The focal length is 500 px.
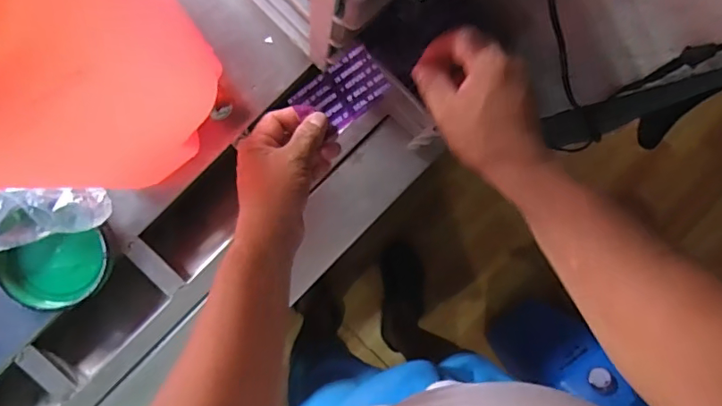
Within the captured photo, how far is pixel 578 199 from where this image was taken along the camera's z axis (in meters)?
0.329

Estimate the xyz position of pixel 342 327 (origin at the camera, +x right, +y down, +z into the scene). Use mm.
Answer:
(-43, 295, 1191)

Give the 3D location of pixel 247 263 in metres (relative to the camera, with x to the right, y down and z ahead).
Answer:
(-0.083, 0.044, 0.366)

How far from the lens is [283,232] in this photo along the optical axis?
388 millimetres

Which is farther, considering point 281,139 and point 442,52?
point 281,139

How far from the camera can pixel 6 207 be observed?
532 millimetres

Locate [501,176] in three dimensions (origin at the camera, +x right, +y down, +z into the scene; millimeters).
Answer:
(100, -19, 357)

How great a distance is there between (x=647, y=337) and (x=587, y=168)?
0.970 m

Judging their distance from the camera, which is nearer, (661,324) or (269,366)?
(661,324)

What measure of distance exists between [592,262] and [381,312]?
3.028 ft

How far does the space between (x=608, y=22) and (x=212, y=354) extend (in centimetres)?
39.8

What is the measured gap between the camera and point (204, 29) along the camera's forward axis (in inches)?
22.22

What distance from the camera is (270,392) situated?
1.142 feet

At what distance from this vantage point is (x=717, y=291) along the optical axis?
29.7cm

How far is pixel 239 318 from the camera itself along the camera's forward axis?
1.142 feet

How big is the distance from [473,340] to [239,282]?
0.977 metres

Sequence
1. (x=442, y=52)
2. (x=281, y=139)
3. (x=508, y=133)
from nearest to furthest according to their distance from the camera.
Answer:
(x=508, y=133) → (x=442, y=52) → (x=281, y=139)

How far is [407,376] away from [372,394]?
0.045 m

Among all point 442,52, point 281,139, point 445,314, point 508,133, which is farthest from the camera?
point 445,314

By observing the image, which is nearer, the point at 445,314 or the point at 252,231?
the point at 252,231

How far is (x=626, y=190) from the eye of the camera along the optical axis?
3.874ft

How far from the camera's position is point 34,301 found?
541 mm

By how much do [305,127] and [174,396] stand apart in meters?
0.225
